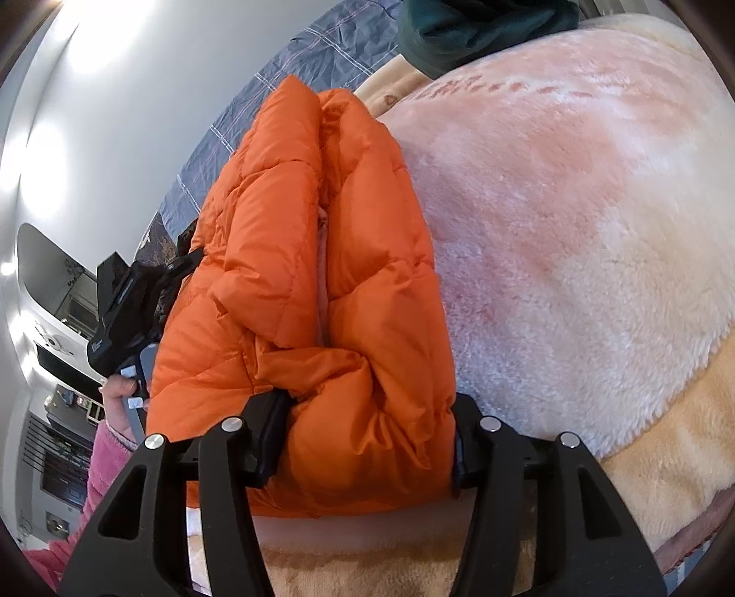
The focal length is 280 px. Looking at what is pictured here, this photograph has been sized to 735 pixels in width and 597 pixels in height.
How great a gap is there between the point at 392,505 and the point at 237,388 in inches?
2.86

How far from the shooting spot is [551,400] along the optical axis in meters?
0.063

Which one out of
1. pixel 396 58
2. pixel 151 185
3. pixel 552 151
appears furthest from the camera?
pixel 151 185

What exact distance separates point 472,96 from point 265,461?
22.2 cm

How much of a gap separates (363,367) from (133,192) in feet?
5.818

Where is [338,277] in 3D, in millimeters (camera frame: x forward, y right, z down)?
(95, -8, -5)

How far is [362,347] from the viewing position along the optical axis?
0.080m

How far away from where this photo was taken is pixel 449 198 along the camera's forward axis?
12.6cm

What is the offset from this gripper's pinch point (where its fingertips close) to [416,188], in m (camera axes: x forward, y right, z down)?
(0.018, 0.030, -0.095)

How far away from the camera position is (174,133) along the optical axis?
99.5 centimetres

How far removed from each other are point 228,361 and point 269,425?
0.121ft

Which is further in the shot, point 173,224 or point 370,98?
point 173,224

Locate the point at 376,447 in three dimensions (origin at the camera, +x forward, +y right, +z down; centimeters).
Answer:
(6.6, 0.4, 4.1)

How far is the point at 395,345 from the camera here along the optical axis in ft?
0.249

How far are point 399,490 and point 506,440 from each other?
0.034m

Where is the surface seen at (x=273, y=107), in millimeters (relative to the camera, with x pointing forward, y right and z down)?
(137, -54, -113)

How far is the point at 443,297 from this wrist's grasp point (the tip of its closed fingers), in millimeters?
51

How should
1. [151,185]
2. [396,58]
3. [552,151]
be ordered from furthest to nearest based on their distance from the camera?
[151,185] > [396,58] > [552,151]

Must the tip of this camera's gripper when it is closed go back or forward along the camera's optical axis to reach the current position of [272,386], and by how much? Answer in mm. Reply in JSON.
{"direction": "back", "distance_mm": 41}

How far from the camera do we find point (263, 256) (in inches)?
3.60

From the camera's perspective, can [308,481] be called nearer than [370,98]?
Yes

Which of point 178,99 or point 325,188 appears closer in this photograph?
point 325,188

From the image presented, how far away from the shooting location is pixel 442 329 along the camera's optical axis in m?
0.084

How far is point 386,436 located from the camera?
2.67 inches

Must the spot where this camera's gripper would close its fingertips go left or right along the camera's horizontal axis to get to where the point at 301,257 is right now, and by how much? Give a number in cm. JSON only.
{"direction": "left", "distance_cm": 2.2}

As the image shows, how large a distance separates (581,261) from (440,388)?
0.201 feet

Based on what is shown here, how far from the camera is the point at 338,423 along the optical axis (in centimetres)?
7.1
